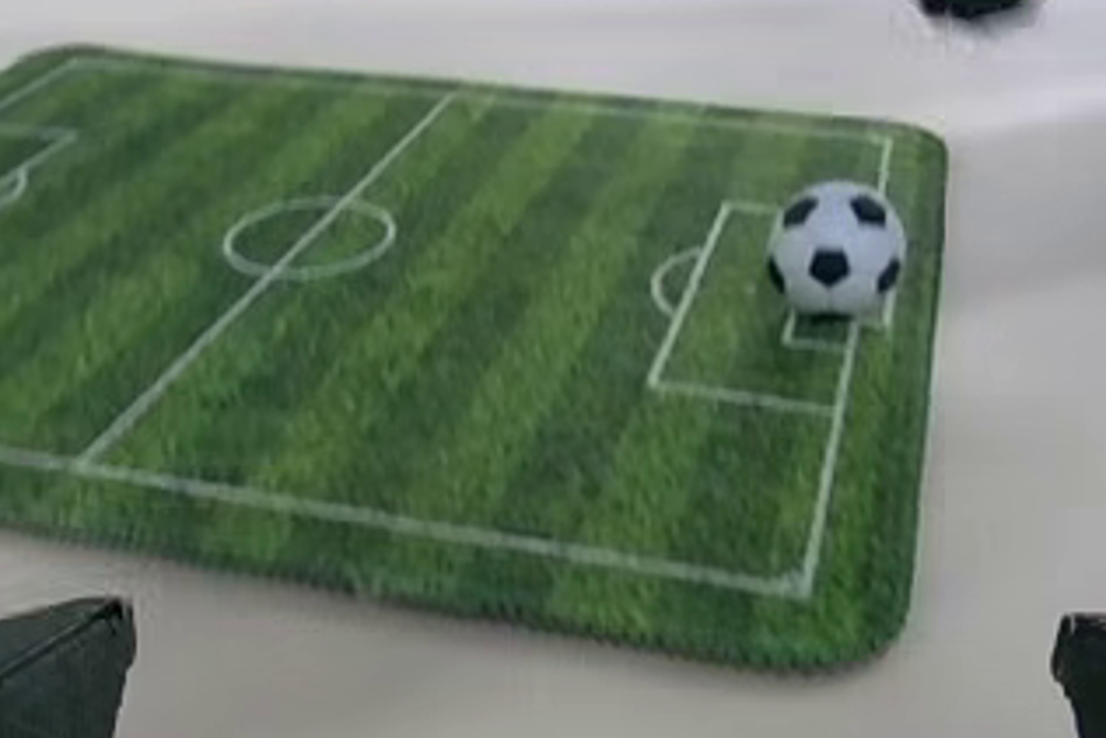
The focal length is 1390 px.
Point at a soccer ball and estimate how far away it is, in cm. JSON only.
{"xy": [841, 243], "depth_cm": 22.7}
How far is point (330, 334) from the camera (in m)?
0.234
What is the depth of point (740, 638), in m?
0.171
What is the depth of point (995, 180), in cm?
29.4
